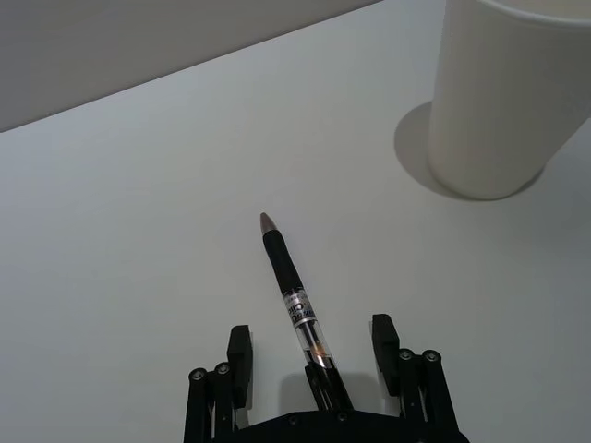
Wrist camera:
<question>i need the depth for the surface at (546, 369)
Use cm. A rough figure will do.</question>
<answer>15 centimeters</answer>
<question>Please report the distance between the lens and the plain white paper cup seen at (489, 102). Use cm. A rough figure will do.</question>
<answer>15 centimeters</answer>
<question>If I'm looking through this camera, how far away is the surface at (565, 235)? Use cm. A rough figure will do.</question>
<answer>18 centimeters</answer>
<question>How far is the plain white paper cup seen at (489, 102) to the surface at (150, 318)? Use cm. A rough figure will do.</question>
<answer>18 centimeters</answer>
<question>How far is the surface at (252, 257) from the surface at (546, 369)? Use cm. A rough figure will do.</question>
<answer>14 centimeters</answer>
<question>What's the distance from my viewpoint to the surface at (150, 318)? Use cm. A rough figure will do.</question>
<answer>18 centimeters</answer>
